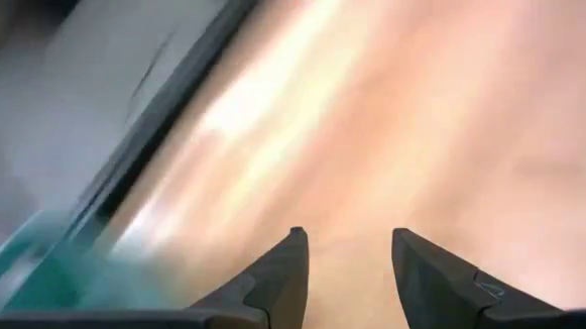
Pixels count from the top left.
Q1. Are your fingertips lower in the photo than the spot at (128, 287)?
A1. no

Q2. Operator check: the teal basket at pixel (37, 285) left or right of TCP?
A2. left

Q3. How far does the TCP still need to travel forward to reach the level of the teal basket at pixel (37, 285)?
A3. 106 mm

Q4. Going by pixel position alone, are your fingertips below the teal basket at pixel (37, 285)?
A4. no

